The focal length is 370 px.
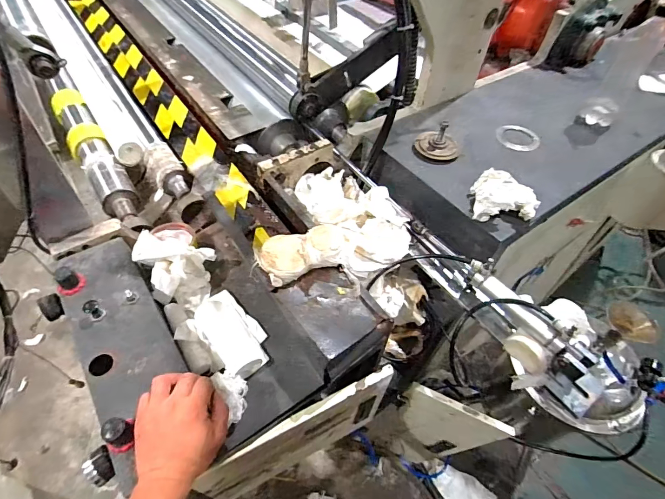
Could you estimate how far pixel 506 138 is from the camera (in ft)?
3.011

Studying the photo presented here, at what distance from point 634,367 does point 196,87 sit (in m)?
1.364

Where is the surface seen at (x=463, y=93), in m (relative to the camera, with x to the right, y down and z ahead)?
(0.345, -0.411, 0.984)

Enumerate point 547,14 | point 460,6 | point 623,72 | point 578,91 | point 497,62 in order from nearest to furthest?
point 460,6 < point 623,72 < point 578,91 < point 547,14 < point 497,62

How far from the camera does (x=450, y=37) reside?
0.829 m

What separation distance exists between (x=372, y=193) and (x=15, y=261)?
1.595 m

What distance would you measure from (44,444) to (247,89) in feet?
4.733

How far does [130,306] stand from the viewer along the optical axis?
570 mm

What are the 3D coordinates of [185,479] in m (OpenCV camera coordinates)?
(-0.157, 0.247, 0.399)

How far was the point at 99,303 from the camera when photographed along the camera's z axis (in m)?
0.552

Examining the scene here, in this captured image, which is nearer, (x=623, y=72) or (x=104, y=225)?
(x=104, y=225)

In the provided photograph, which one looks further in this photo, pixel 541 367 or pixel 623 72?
pixel 623 72

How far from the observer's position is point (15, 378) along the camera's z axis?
1.427m

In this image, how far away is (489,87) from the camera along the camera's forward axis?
1.026 meters

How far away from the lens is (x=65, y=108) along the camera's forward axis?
37.21 inches

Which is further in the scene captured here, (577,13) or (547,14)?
(547,14)

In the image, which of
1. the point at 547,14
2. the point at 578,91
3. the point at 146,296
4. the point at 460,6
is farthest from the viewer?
the point at 547,14

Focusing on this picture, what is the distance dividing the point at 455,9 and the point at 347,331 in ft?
2.310

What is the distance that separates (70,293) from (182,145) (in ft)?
1.376

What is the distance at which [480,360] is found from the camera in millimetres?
1628

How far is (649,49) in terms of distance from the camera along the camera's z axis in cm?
82.0

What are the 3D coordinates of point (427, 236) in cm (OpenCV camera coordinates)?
(19.1, -2.5, 74.8)

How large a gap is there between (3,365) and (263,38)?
1216 mm
